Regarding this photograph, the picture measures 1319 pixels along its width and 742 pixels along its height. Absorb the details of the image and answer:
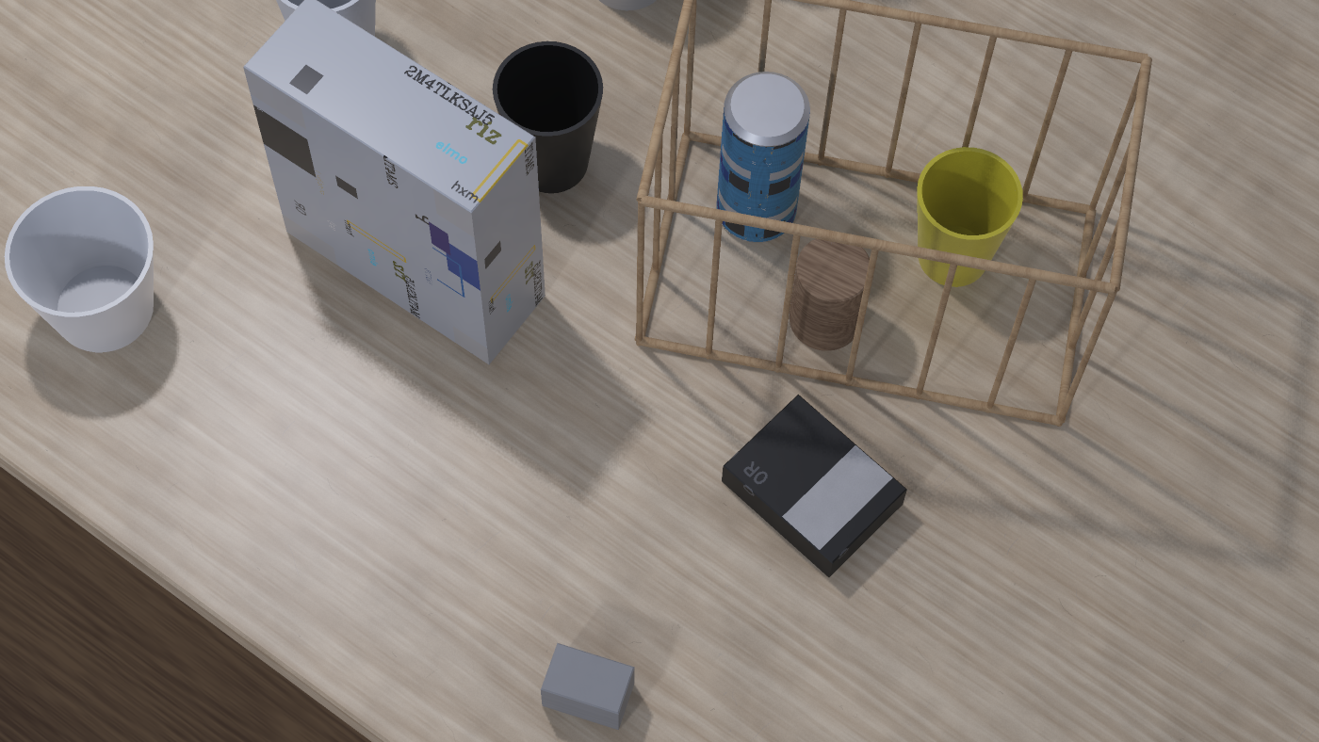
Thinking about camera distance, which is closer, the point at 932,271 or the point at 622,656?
the point at 622,656

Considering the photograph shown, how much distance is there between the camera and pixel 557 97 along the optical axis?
62.82 inches

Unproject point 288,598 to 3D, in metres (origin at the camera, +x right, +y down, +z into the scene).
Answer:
(-0.227, 0.140, 1.489)

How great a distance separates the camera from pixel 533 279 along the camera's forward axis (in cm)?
153.8

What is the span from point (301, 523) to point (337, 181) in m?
0.216

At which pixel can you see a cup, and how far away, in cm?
(552,104), 160.2 cm

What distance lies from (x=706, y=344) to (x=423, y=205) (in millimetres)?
230

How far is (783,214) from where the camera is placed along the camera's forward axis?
156.8 cm

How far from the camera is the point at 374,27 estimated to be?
161.7 cm

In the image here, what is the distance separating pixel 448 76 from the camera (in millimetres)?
1648

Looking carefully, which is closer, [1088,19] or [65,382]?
[65,382]

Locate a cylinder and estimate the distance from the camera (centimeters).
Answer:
(827,294), 150.1 centimeters

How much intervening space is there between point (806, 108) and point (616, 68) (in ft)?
0.684

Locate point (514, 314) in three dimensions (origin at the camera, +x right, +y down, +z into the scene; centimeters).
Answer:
(-9.2, -3.6, 154.5)

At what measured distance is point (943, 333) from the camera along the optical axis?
61.88 inches

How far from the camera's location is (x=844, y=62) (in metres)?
1.657

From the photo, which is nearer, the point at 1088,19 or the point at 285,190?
the point at 285,190

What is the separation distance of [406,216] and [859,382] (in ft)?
1.032

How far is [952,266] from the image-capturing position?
1384mm
